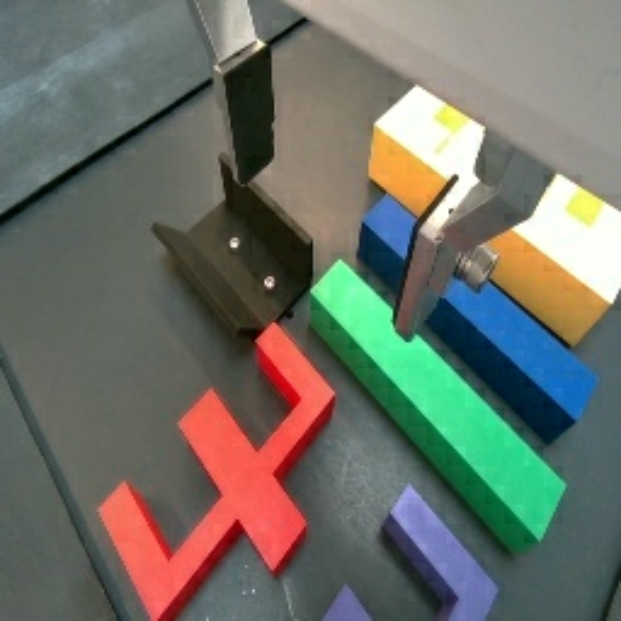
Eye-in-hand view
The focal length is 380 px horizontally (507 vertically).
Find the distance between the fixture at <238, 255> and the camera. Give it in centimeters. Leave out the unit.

35.9

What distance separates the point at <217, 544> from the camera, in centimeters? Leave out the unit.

23.4

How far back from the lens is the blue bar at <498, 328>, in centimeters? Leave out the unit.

29.1

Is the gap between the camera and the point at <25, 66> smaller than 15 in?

No

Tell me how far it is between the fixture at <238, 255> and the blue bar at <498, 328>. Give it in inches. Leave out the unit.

9.0

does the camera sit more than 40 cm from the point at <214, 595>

No

